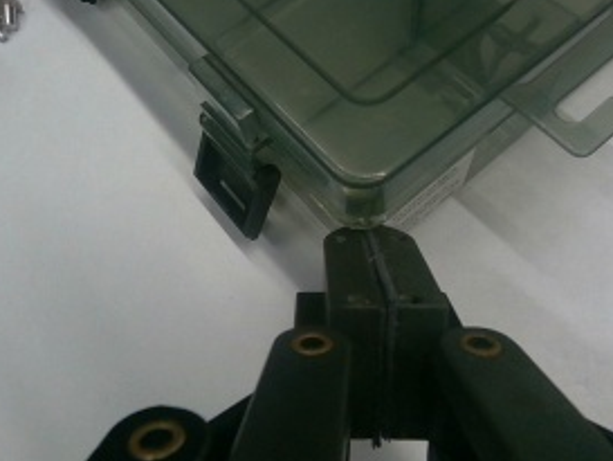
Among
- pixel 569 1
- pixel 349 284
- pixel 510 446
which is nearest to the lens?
pixel 510 446

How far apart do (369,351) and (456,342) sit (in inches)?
0.53

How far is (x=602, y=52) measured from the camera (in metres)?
0.11

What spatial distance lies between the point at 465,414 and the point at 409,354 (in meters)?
0.02

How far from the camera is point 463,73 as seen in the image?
98 mm

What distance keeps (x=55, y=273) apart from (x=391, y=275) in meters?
0.11

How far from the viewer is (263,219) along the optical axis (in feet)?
0.42

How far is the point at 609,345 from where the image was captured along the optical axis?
0.12 metres

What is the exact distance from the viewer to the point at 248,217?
0.414 feet

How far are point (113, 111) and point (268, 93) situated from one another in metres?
0.09

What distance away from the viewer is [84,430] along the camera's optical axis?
0.12m

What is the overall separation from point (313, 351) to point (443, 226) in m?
0.07

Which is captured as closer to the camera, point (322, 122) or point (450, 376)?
point (450, 376)

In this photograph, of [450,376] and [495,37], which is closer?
[450,376]

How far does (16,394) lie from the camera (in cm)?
13.1

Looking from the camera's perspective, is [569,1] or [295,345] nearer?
[295,345]

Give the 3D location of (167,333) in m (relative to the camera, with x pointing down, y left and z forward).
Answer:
(0.028, 0.037, 0.132)

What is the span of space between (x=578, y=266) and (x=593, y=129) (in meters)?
0.04

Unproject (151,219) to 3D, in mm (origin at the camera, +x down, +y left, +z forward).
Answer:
(-3, 46, 147)

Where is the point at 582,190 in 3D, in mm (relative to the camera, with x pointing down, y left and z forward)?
(-11, -76, 131)

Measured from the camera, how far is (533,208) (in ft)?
0.43

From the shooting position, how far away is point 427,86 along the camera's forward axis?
97 mm

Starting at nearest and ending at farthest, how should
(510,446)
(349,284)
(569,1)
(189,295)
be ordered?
(510,446) < (349,284) < (569,1) < (189,295)
